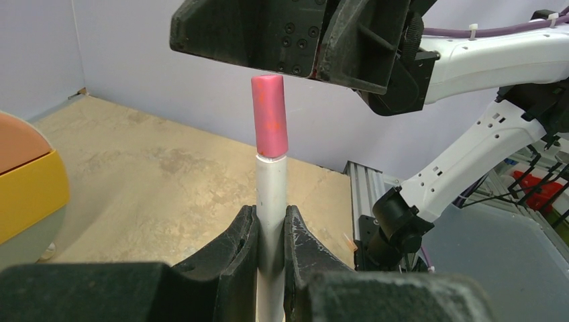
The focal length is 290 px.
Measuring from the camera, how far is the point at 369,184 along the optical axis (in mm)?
735

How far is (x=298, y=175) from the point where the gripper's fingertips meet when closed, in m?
0.551

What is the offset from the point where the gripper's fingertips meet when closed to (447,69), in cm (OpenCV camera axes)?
(16.2, -11.6, 13.0)

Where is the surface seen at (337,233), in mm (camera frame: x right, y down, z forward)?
(98, 139, 580)

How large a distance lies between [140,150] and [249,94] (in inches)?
10.87

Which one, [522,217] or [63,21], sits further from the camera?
[522,217]

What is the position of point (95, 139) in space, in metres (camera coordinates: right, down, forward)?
(-0.410, -0.053, 0.608)

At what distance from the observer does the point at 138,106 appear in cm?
77.0

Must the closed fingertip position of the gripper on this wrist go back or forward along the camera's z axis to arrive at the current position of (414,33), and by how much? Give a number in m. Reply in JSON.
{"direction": "forward", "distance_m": 0.096}

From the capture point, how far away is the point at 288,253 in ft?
0.287

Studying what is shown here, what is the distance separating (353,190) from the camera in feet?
2.300

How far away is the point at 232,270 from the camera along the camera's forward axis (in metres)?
0.068

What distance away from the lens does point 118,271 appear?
3.4 cm

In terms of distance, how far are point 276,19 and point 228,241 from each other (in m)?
0.128

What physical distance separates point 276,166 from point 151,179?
0.520 metres

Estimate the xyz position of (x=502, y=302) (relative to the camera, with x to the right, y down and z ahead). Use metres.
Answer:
(0.408, 0.264, 0.545)

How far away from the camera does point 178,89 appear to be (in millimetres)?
723

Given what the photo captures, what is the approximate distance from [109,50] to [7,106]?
0.791 ft

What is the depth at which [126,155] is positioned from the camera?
59.1cm

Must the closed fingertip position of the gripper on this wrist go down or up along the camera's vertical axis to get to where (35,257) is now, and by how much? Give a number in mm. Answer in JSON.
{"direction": "down", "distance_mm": 92}

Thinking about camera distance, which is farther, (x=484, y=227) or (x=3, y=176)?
(x=484, y=227)

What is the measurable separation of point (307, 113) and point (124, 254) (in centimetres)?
48.3

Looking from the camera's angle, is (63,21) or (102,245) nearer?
(102,245)

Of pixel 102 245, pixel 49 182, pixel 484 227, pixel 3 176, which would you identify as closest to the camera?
pixel 3 176

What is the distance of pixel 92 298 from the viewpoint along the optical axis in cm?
3.2

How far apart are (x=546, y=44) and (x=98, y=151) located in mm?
717

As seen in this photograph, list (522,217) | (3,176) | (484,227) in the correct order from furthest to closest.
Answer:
(522,217) → (484,227) → (3,176)
